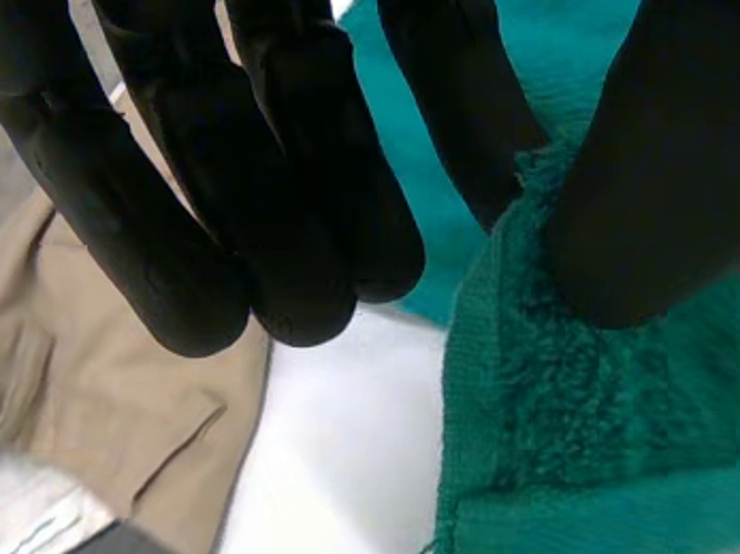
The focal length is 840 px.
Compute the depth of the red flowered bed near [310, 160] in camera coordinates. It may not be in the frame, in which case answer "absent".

absent

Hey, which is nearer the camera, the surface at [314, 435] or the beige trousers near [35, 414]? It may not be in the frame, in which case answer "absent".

the surface at [314, 435]

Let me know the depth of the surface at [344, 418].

28.1 cm

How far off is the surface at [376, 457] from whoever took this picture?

26.6 cm

